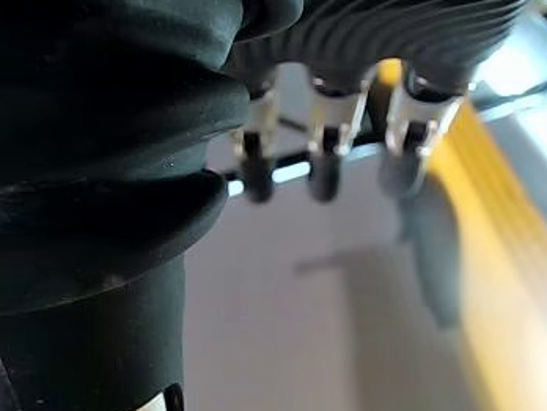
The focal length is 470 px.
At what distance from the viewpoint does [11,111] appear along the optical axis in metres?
0.049

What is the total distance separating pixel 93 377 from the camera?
0.216ft

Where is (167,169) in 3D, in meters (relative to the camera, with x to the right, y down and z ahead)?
(-0.014, -0.005, 0.063)

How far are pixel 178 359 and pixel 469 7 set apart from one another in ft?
0.281

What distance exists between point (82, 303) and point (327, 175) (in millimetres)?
135

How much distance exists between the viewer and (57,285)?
0.184 feet

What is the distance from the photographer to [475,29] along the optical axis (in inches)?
4.05

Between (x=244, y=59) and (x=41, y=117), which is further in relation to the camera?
(x=244, y=59)

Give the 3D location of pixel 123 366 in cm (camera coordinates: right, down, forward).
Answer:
(-2.2, 2.4, 6.8)

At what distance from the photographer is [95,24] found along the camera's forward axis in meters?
0.053

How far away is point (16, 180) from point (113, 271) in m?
0.016

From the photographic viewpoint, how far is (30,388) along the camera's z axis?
63mm

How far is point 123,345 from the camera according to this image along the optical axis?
2.64 inches

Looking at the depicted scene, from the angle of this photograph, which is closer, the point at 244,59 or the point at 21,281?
the point at 21,281

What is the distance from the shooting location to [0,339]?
0.059m

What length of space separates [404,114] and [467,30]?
2.40 inches

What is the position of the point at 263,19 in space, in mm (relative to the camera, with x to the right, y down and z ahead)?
(-2, -27, 72)

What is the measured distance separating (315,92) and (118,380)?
115mm

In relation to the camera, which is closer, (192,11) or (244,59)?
(192,11)

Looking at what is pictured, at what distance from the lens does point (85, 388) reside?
2.59 inches
